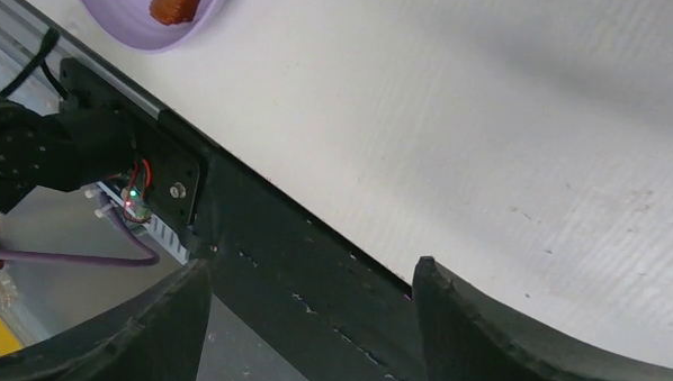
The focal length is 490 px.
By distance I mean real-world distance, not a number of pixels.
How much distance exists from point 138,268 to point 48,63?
0.221 metres

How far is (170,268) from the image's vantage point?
0.457 m

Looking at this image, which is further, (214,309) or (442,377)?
(214,309)

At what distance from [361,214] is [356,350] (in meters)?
0.107

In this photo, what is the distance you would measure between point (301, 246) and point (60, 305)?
0.466m

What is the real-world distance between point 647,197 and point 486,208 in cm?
7.3

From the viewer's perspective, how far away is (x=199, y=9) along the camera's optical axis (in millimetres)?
330

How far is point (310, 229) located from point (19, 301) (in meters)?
0.625

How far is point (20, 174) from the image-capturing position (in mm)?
336

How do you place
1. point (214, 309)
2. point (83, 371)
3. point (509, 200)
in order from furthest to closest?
point (214, 309)
point (509, 200)
point (83, 371)

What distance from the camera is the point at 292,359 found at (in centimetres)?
38.9

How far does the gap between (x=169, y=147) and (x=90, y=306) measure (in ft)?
1.011

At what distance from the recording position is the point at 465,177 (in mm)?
265

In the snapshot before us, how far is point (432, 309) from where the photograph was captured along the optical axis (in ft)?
0.414

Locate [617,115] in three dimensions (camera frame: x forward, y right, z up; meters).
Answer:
(0.219, 0.123, 0.033)

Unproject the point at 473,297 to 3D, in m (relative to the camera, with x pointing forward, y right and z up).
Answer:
(0.108, 0.030, -0.024)

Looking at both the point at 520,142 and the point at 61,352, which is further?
the point at 520,142

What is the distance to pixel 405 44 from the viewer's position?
263 mm

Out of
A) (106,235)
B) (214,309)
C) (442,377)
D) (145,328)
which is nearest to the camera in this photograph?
(145,328)

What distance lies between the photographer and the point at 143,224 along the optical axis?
454 mm

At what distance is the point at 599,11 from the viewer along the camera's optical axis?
21.3 centimetres

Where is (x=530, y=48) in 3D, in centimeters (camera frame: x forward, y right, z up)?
(23.1, 9.0, 6.5)

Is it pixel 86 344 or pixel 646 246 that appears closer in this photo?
pixel 86 344
